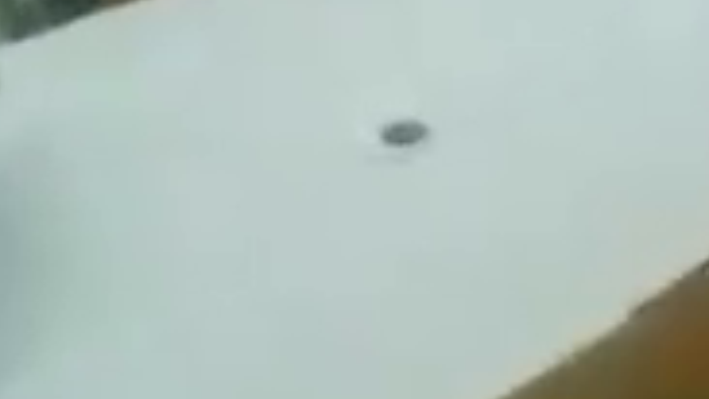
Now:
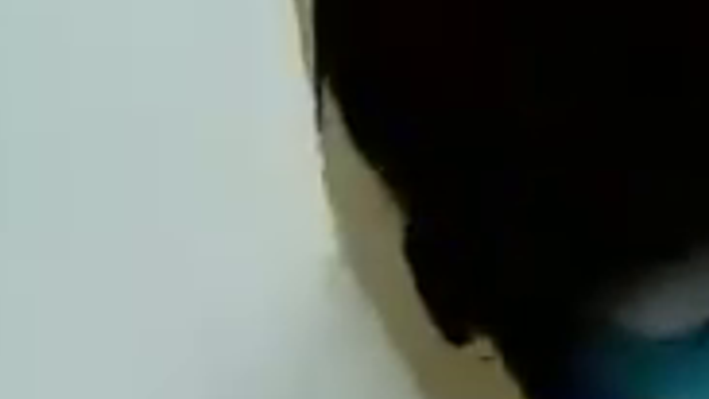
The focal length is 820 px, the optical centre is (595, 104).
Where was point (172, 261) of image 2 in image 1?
out of view
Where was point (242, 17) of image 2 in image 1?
out of view
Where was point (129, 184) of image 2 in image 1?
out of view
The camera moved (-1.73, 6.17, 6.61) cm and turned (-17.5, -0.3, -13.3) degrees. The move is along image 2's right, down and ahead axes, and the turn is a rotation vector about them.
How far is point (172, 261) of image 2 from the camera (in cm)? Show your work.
Same point in image 1: out of view, so can't triangulate
Estimated depth: about 24.2 cm
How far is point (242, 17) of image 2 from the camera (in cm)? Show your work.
Same point in image 1: out of view, so can't triangulate
Estimated depth: about 32.5 cm
